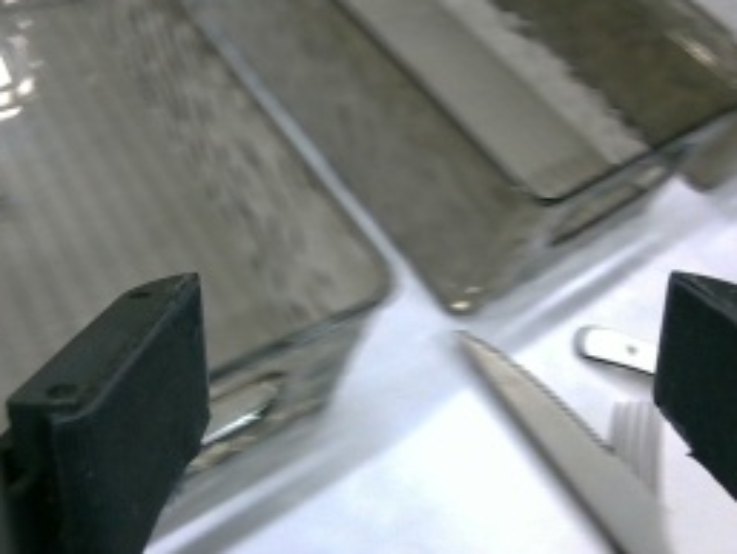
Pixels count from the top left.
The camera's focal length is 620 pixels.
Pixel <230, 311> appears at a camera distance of 234 millimetres.
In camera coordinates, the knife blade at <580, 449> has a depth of 226 millimetres.
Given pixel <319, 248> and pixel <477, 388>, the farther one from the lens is pixel <477, 388>.
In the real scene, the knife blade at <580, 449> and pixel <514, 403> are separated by 28 millimetres, point to point.
